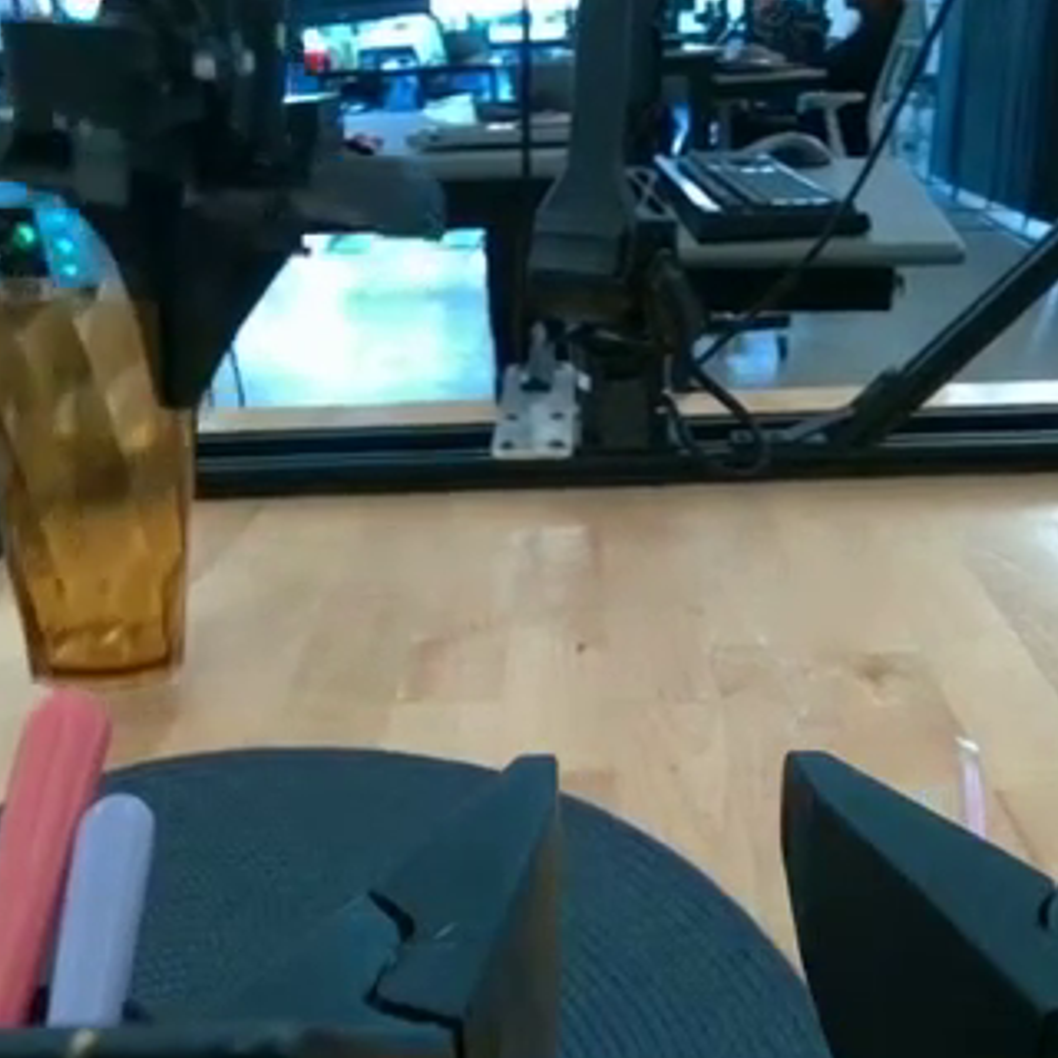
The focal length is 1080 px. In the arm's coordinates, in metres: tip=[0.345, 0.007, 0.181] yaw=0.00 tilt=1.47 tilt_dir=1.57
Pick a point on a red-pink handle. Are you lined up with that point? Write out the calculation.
Red-pink handle: at (61, 758)
Where the gripper would land if it went straight down: below the picture
Error right in the picture ~ -0.128 m
Error up in the picture ~ 0.114 m
Picture right, in the arm's axes = (cos(yaw), sin(yaw)) = (cos(0.00), sin(0.00)) = (1.000, 0.000)
Picture up, in the arm's axes = (-sin(yaw), cos(yaw)) = (0.000, 1.000)
Move = error right * picture right + error up * picture up = -0.128 * (1.000, 0.000) + 0.114 * (0.000, 1.000) = (-0.128, 0.114) m
Goal = tip + move = (0.345, 0.007) + (-0.128, 0.114) = (0.217, 0.121) m
Length of the move = sqrt((-0.128)**2 + 0.114**2) = 0.171 m
Lined up (within 0.02 m)? 0.171 >= 0.02, so no
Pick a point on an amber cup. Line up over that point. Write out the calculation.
Amber cup: at (87, 447)
Where the gripper would land if it went straight down: below the picture
Error right in the picture ~ -0.188 m
Error up in the picture ~ 0.290 m
Picture right, in the arm's axes = (cos(yaw), sin(yaw)) = (cos(0.00), sin(0.00)) = (1.000, 0.000)
Picture up, in the arm's axes = (-sin(yaw), cos(yaw)) = (0.000, 1.000)
Move = error right * picture right + error up * picture up = -0.188 * (1.000, 0.000) + 0.290 * (0.000, 1.000) = (-0.188, 0.290) m
Goal = tip + move = (0.345, 0.007) + (-0.188, 0.290) = (0.157, 0.297) m
Length of the move = sqrt((-0.188)**2 + 0.290**2) = 0.346 m
Lined up to begin with (within 0.02 m)? 0.346 >= 0.02, so no
